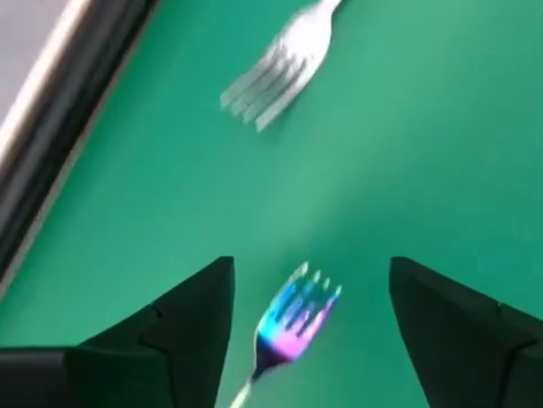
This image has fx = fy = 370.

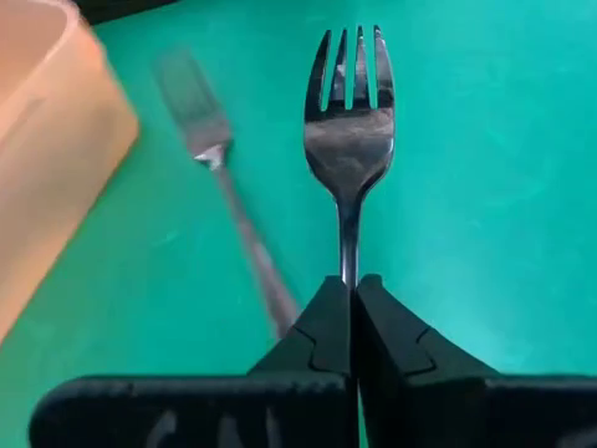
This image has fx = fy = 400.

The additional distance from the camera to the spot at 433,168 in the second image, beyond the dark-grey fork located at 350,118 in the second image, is 6.8 centimeters.
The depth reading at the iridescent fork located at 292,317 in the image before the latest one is 17.0 centimeters.
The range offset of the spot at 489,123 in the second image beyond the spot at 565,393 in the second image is 15.5 centimeters.
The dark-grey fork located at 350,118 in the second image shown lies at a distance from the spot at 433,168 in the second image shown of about 8.3 centimeters.
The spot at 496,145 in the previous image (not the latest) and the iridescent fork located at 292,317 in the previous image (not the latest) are 11.9 centimeters apart.
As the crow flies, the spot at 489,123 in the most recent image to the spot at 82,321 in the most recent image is 21.0 centimeters.
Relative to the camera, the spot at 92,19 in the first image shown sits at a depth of 18.4 centimeters.
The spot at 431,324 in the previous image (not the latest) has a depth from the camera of 8.1 centimeters.
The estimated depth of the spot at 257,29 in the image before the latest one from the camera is 18.2 centimeters.
